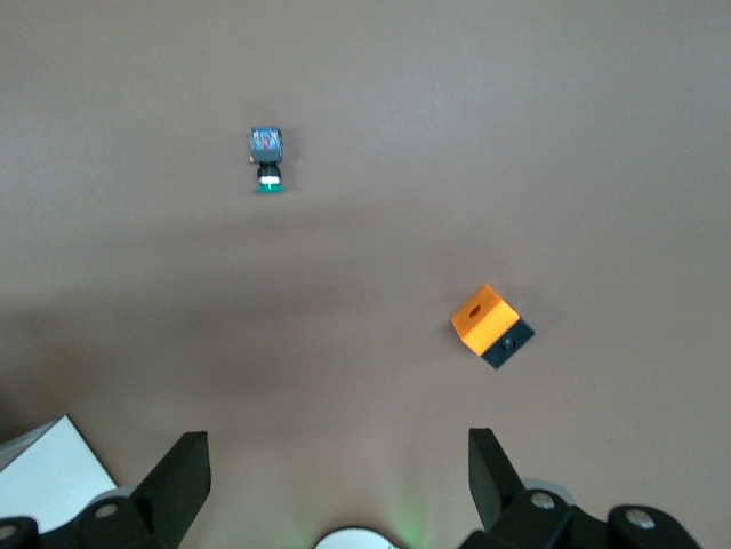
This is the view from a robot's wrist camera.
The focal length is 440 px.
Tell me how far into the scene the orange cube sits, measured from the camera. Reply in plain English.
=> The orange cube sits about 21.8 inches away.
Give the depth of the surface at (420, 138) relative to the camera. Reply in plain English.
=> Its depth is about 22.2 inches.
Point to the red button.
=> No red button in view, so I can't say.
